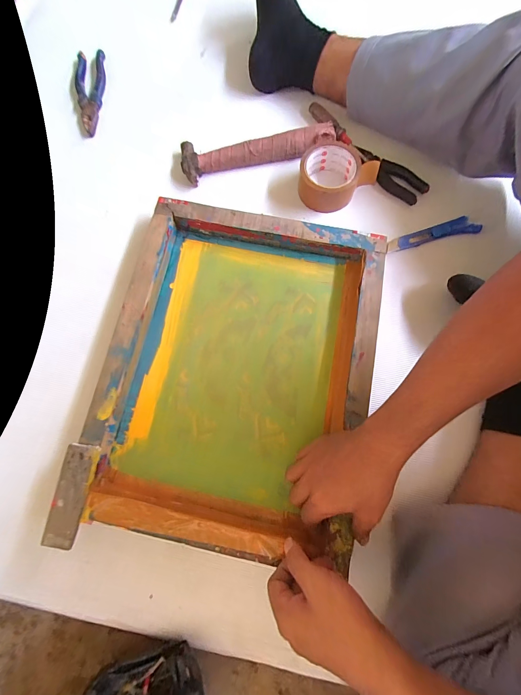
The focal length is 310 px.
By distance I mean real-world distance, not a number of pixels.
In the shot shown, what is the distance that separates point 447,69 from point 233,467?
1.999ft

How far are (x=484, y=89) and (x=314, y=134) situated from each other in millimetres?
227

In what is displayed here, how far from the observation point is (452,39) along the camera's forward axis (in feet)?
1.322

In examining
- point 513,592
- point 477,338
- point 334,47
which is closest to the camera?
point 477,338

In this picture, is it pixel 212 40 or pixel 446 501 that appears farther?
pixel 212 40

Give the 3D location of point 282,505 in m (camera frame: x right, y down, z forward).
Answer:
(0.029, 0.203, 0.396)

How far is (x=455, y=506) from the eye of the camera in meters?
0.358

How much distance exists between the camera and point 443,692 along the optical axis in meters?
0.228

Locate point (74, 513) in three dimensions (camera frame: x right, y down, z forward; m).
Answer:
(-0.222, 0.199, 0.368)

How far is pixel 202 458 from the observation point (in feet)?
1.347

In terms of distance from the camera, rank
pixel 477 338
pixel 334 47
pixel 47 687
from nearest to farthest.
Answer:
pixel 477 338
pixel 47 687
pixel 334 47

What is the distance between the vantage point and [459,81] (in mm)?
412

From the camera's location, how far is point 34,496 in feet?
1.429

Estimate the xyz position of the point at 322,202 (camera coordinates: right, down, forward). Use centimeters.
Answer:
(9.9, -23.1, 48.9)

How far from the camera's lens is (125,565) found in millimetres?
401

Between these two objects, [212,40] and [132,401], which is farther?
[212,40]

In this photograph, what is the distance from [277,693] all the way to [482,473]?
15.10 inches

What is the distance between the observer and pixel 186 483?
40.2cm

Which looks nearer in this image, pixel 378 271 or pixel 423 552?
pixel 423 552

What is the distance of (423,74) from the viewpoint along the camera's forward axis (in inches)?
16.82

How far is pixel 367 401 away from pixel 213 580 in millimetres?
305

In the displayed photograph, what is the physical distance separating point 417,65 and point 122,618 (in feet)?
2.740

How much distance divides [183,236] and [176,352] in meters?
0.192
